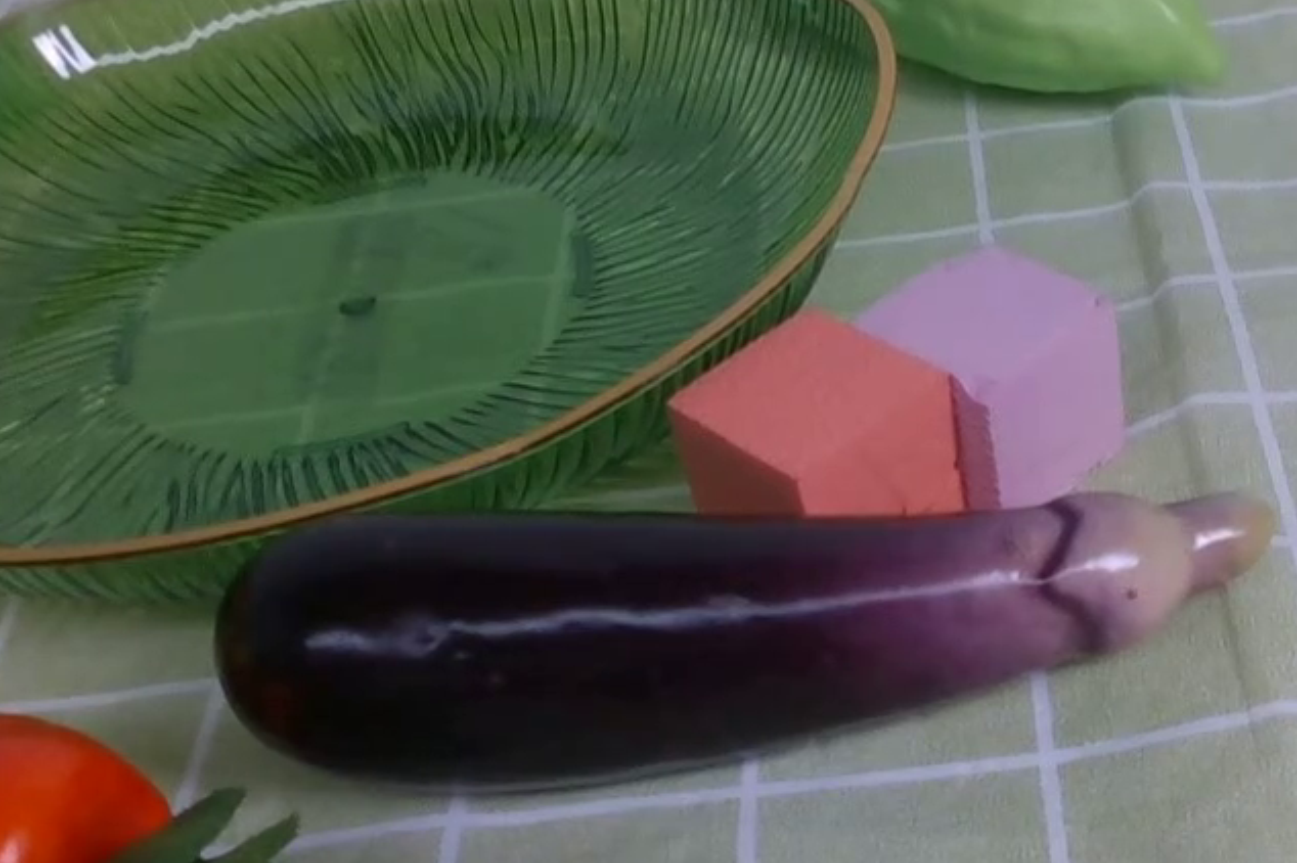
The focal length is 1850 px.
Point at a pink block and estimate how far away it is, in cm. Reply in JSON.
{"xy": [1009, 358], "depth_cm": 31.6}
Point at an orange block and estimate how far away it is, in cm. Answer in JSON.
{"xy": [815, 422], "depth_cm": 30.7}
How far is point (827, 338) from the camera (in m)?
0.324
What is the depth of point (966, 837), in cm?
28.3
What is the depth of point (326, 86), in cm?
47.4
